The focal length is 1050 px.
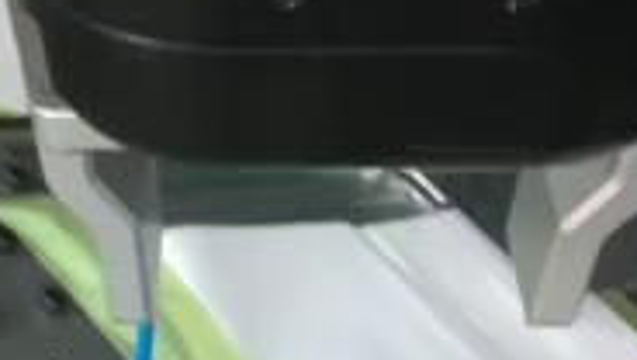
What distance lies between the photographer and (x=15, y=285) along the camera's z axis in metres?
0.35

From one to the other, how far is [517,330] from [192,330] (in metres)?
0.24

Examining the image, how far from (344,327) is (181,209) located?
8.9 cm

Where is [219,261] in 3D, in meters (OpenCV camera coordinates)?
(-0.041, 0.034, 0.430)

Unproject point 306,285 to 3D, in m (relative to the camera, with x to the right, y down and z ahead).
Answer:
(-0.005, 0.047, 0.469)

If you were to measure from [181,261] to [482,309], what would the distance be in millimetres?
214

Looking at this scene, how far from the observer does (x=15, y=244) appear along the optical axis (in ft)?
1.20

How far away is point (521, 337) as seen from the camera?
0.56m

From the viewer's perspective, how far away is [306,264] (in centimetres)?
48.6

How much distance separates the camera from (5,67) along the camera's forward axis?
468mm

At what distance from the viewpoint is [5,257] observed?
1.171 feet

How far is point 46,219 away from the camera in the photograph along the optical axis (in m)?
0.38

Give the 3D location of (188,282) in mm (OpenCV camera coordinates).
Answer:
(-50, 39, 403)

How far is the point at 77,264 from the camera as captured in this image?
0.37 metres

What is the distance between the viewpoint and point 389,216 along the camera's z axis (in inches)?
23.49

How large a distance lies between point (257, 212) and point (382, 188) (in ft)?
0.46
